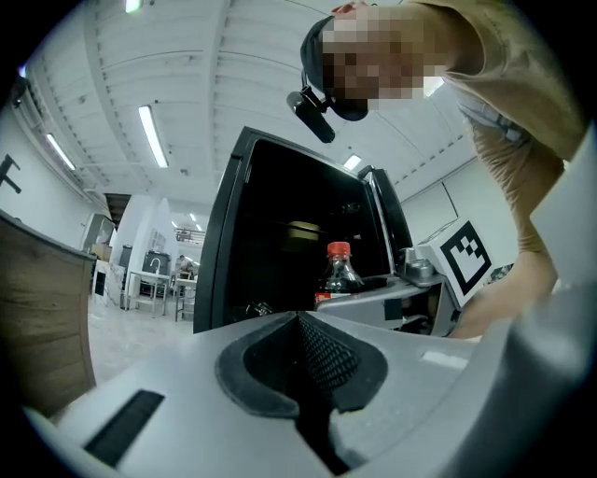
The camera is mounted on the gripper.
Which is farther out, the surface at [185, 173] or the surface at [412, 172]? The surface at [412, 172].
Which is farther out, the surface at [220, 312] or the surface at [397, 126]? The surface at [397, 126].
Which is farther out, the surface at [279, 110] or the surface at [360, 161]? The surface at [360, 161].
